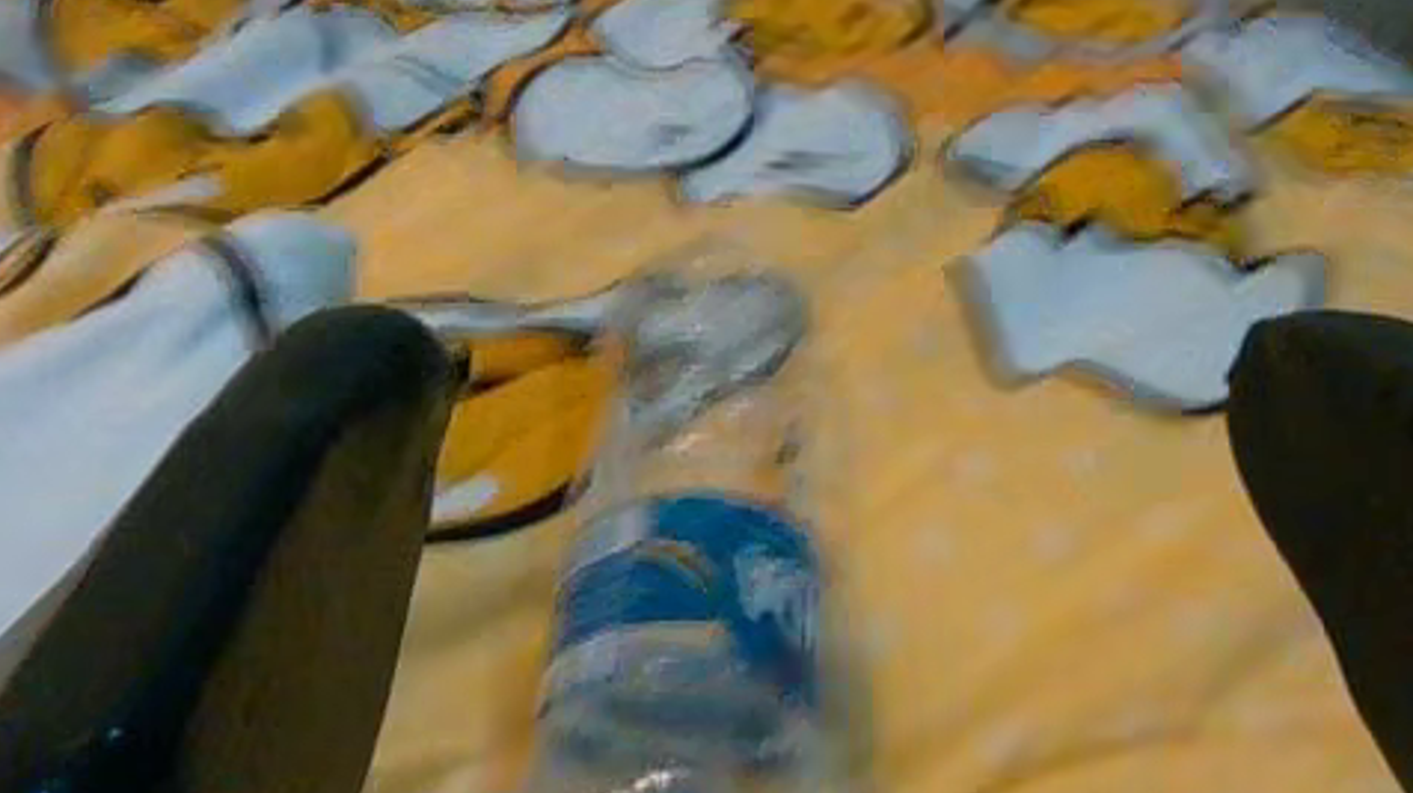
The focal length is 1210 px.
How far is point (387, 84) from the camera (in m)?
0.538
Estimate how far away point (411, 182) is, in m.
0.466
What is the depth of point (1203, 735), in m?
0.262
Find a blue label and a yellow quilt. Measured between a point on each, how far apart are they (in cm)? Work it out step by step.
Blue label: at (705, 568), depth ~ 24.0 cm
Yellow quilt: at (538, 31), depth ~ 61.2 cm
Gap across the image ~ 20.0 cm
Depth gap = 61.2 - 24.0 = 37.2 cm
Straight-line distance = sqrt(gap across the image**2 + depth gap**2) = sqrt(20.0**2 + 37.2**2) = 42.2 cm
